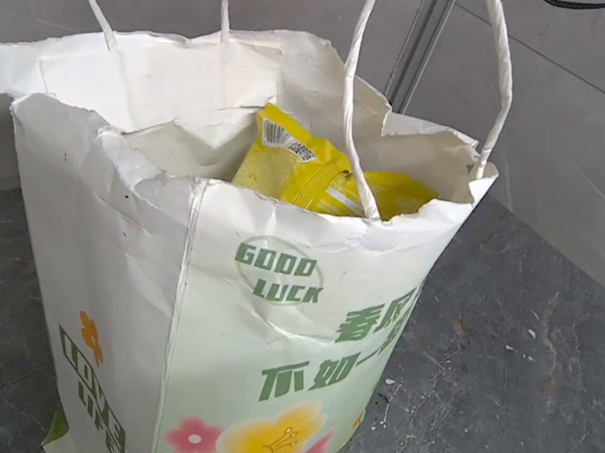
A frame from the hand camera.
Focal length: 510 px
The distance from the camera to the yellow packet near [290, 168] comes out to 31 centimetres.
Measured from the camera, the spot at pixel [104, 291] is 20 centimetres away.
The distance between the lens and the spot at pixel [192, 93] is 30 centimetres.
